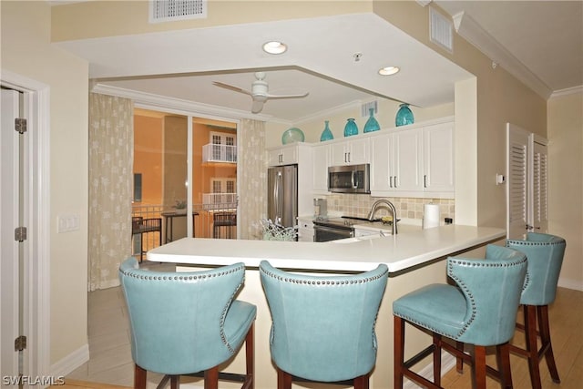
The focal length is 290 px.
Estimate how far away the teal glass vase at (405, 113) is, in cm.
358.2
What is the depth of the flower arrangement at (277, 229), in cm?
257.6
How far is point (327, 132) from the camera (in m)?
4.684
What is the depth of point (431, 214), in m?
2.914
